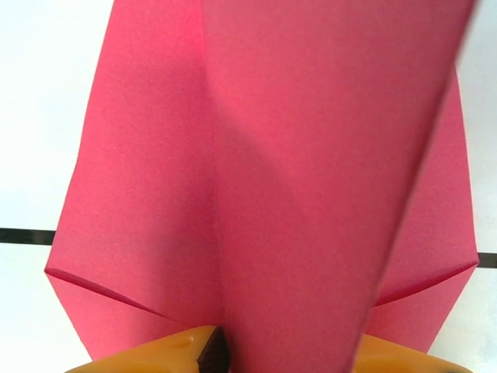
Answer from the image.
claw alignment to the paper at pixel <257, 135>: left: 0.001 meters; up: 0.055 meters
